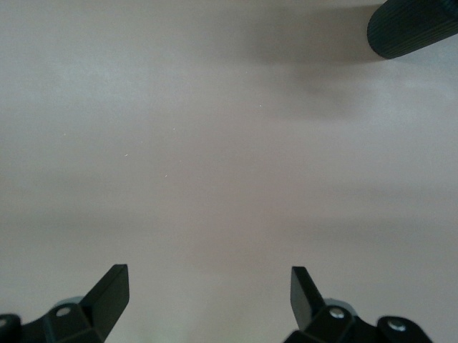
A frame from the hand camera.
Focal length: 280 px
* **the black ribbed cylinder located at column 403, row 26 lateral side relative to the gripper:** right
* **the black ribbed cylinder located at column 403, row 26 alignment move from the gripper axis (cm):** right by 24.9, up by 23.4
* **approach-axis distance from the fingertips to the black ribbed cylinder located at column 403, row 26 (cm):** 23.8
